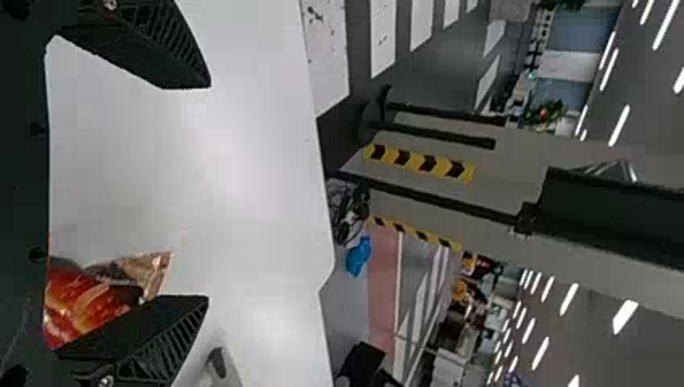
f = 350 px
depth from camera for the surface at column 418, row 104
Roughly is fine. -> 12 feet
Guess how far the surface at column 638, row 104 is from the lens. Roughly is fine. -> 21 feet
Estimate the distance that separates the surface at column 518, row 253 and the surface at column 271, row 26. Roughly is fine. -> 8 feet
